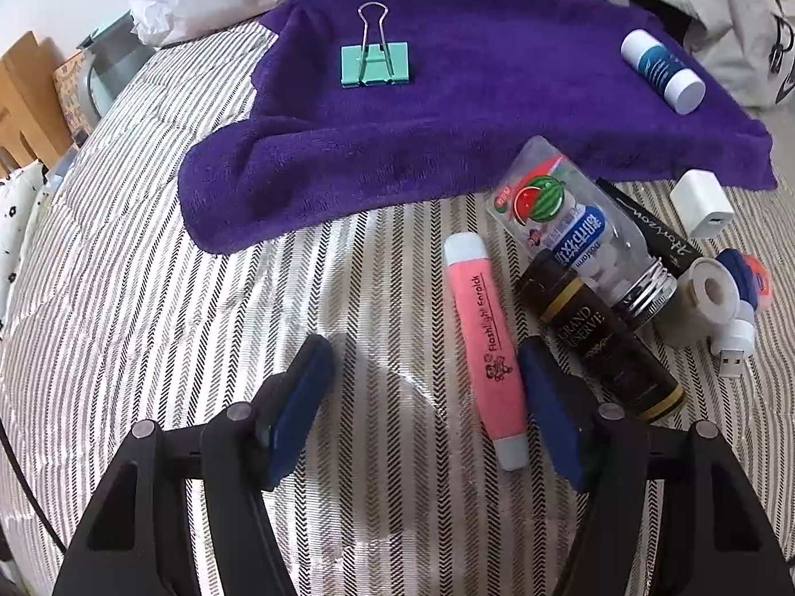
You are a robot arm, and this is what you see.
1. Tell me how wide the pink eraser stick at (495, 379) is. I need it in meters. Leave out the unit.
0.016
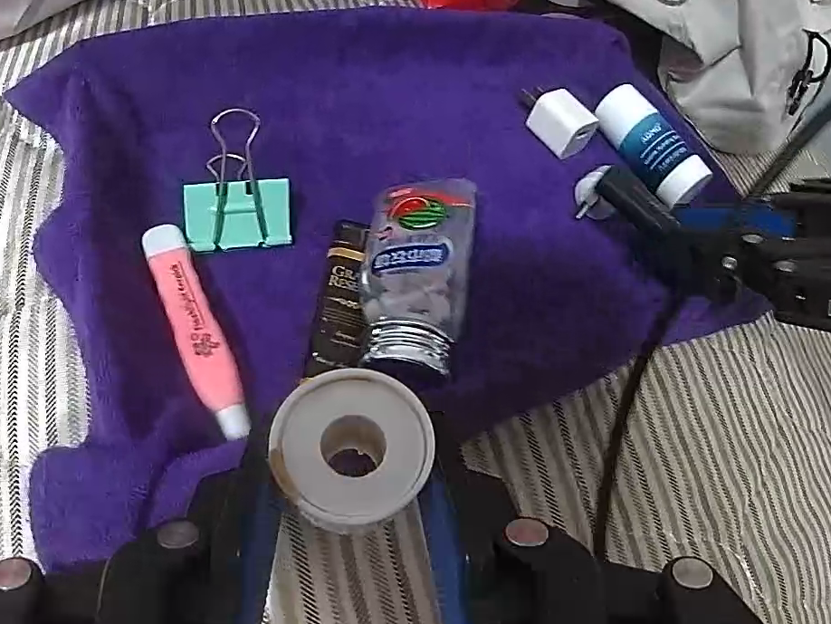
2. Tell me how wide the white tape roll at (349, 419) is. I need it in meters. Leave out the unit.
0.030
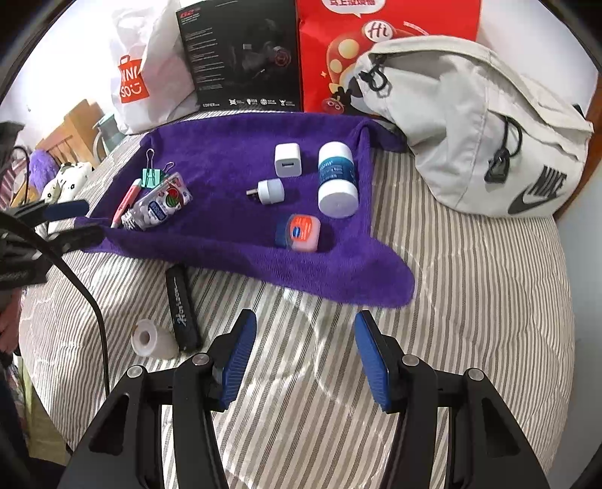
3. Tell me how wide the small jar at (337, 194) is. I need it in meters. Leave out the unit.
0.033
